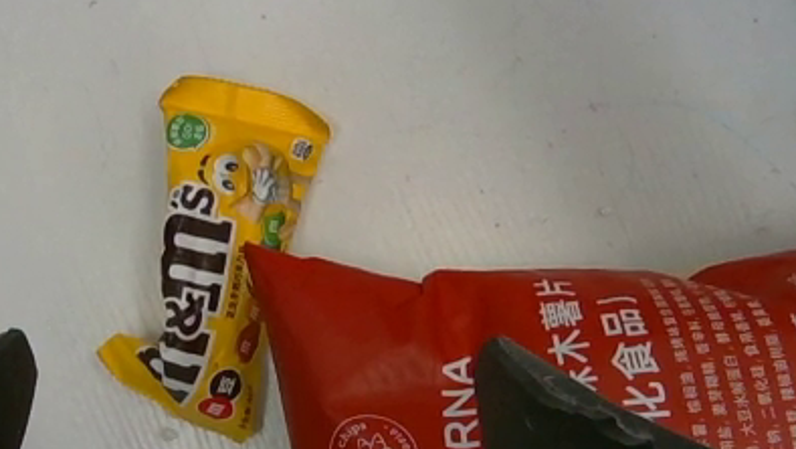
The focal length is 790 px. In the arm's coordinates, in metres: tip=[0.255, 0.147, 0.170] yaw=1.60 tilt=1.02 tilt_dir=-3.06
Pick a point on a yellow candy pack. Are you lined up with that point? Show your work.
Yellow candy pack: at (247, 146)
Where the gripper would land if it went straight down: (291, 361)
Offset right in the picture ≈ -0.020 m
Offset up in the picture ≈ 0.078 m
Picture right, in the arm's axes = (cos(yaw), sin(yaw)) = (cos(1.60), sin(1.60)) = (-0.029, 1.000)
Picture up, in the arm's axes = (-sin(yaw), cos(yaw)) = (-1.000, -0.029)
Move = offset right × picture right + offset up × picture up = -0.020 × (-0.029, 1.000) + 0.078 × (-1.000, -0.029) = (-0.077, -0.022) m
Goal = tip + move = (0.255, 0.147) + (-0.077, -0.022) = (0.178, 0.125) m
Distance to move = √((-0.077)² + (-0.022)²) = 0.080 m
Lined up (within 0.02 m)? 0.080 ≥ 0.02, so no
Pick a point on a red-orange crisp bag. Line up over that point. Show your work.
Red-orange crisp bag: at (780, 358)
Where the gripper would land if it went straight down: (291, 361)
Offset right in the picture ≈ 0.128 m
Offset up in the picture ≈ 0.000 m
Picture right, in the arm's axes = (cos(yaw), sin(yaw)) = (cos(1.60), sin(1.60)) = (-0.029, 1.000)
Picture up, in the arm's axes = (-sin(yaw), cos(yaw)) = (-1.000, -0.029)
Move = offset right × picture right + offset up × picture up = 0.128 × (-0.029, 1.000) + 0.000 × (-1.000, -0.029) = (-0.004, 0.128) m
Goal = tip + move = (0.255, 0.147) + (-0.004, 0.128) = (0.251, 0.275) m
Distance to move = √((-0.004)² + 0.128²) = 0.128 m
Lined up before the move (within 0.02 m)? 0.128 ≥ 0.02, so no
